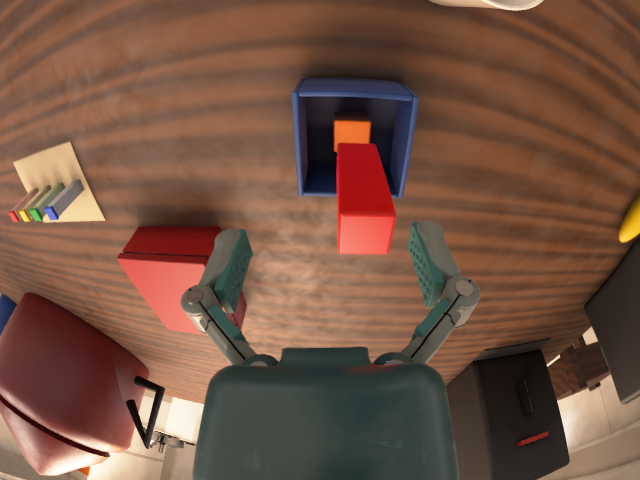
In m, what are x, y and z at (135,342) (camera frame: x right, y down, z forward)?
(-0.576, 0.320, 0.698)

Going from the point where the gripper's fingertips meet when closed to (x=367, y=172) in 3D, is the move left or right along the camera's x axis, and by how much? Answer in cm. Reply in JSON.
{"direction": "right", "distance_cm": 2.4}

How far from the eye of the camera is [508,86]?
0.21m

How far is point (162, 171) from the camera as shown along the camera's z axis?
0.990ft

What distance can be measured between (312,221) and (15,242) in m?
0.81

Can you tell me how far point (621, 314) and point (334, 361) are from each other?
0.74 m

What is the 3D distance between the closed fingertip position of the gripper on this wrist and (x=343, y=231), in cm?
1.9

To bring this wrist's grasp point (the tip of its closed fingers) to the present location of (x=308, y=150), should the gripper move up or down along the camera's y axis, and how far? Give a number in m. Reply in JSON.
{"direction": "up", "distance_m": 0.090}

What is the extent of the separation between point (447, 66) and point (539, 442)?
86.6 cm

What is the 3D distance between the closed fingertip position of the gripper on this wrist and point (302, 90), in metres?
0.13

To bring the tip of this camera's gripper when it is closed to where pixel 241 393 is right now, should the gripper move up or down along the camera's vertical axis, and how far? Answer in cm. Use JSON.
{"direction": "down", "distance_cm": 3.4}

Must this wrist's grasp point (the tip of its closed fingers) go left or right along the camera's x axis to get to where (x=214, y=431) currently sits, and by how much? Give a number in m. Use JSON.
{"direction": "left", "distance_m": 0.026}

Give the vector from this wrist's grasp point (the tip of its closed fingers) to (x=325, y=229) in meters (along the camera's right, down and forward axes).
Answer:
(0.003, -0.012, 0.236)

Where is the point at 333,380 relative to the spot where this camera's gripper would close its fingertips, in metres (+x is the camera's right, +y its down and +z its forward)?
(-0.001, 0.031, -0.066)

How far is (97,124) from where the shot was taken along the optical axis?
0.823ft

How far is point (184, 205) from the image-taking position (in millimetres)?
337

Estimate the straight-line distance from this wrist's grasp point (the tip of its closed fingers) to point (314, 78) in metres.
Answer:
0.18

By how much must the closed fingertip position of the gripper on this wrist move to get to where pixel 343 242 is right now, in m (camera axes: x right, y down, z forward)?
(0.008, 0.003, 0.022)

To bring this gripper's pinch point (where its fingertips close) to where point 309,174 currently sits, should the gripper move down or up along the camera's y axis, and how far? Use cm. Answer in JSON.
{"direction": "up", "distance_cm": 6.3}

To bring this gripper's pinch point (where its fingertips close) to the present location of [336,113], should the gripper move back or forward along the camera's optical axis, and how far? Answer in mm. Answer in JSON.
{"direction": "forward", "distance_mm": 119}
